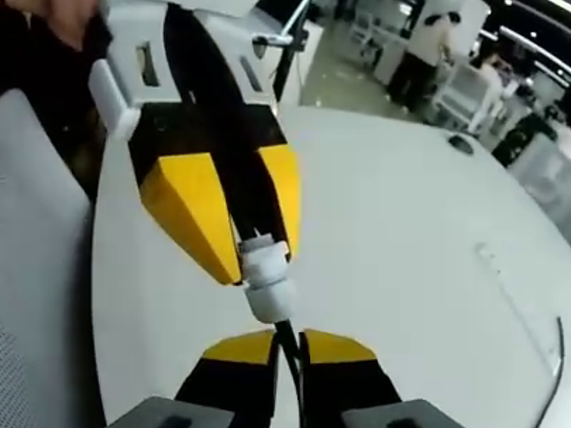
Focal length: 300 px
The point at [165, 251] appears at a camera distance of 29.5 centimeters.
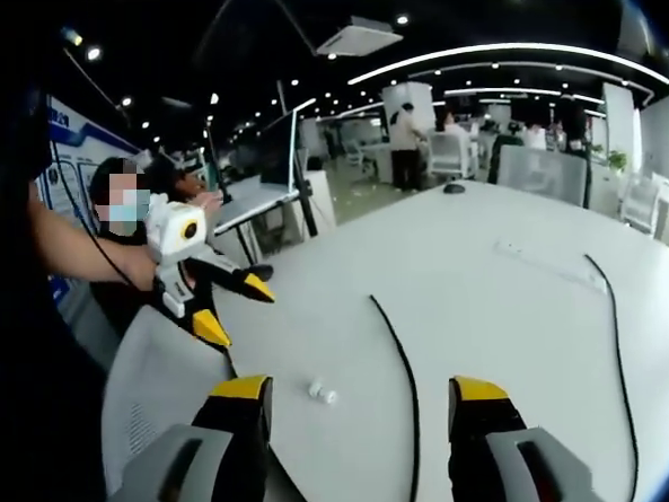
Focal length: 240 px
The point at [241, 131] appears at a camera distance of 419.1 centimeters.
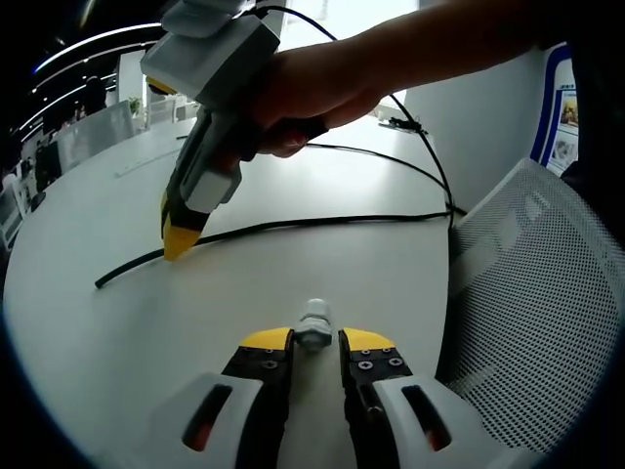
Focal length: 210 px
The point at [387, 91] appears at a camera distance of 9.9 centimeters.
